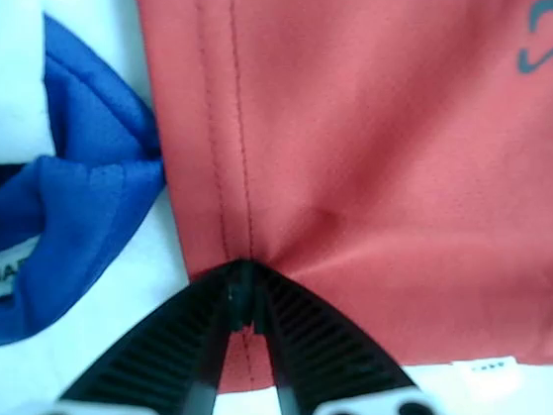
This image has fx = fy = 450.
does the spot at pixel (104, 227) sit further than 21 centimetres away from the lens -> No.
Report the depth value at the spot at pixel (424, 327). -> 13.4 centimetres.
Which one is closer up, the spot at pixel (510, 189) or the spot at pixel (83, 71)? -> The spot at pixel (83, 71).
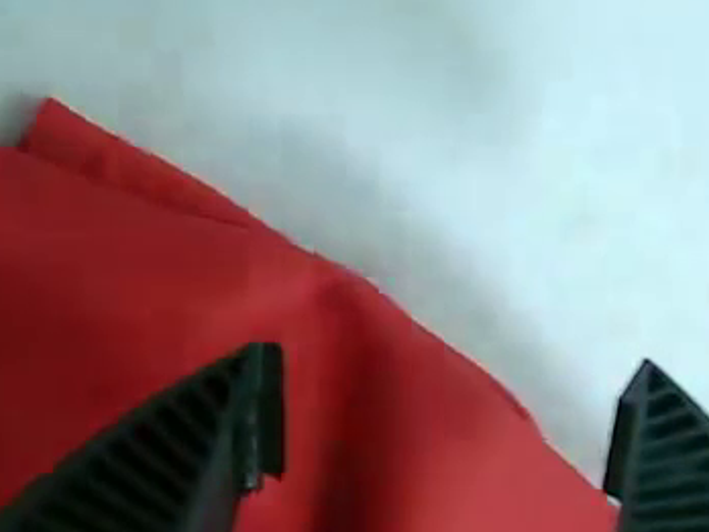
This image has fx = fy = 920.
does the spot at pixel (400, 263) sit further than 31 centimetres away from the lens -> No.
Report the depth value at the spot at pixel (343, 202). -> 15.5 centimetres.
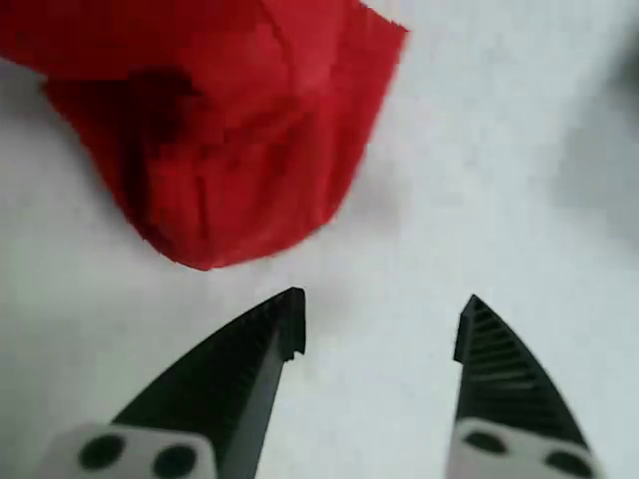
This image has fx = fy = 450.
does the spot at pixel (305, 355) sit further than 40 centimetres away from the lens -> No.
Report the depth value at the spot at pixel (45, 401). -> 14.7 centimetres.
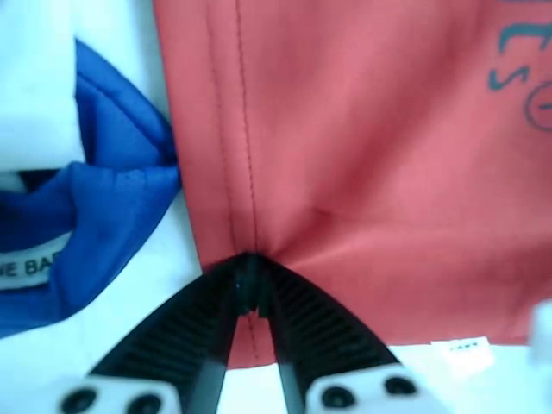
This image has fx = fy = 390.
does the spot at pixel (100, 43) sit further than 20 centimetres away from the lens -> No.
Report the depth value at the spot at pixel (219, 70). -> 9.4 centimetres.
